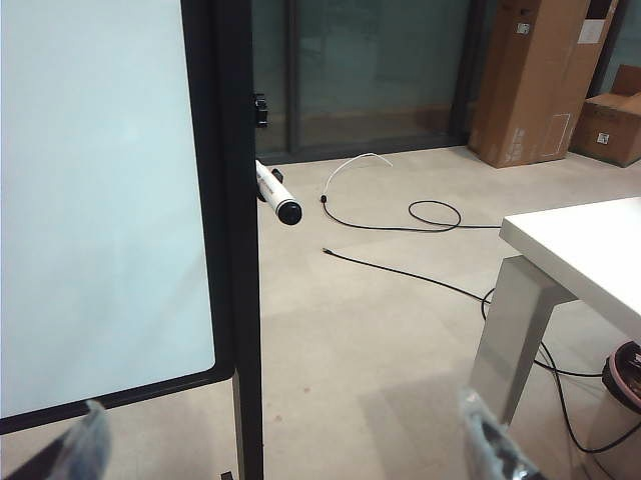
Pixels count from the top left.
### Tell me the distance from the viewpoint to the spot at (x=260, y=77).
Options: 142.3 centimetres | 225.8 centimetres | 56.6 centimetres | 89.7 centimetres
225.8 centimetres

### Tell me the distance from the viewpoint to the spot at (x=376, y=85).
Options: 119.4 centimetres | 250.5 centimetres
250.5 centimetres

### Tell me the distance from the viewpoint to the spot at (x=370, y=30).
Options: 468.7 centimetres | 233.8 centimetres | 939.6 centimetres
233.8 centimetres

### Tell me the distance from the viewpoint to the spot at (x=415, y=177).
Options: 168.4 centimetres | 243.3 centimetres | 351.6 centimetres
243.3 centimetres

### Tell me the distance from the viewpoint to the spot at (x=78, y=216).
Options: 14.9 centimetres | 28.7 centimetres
28.7 centimetres

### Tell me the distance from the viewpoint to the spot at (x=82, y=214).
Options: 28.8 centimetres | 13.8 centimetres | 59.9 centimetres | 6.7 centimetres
28.8 centimetres

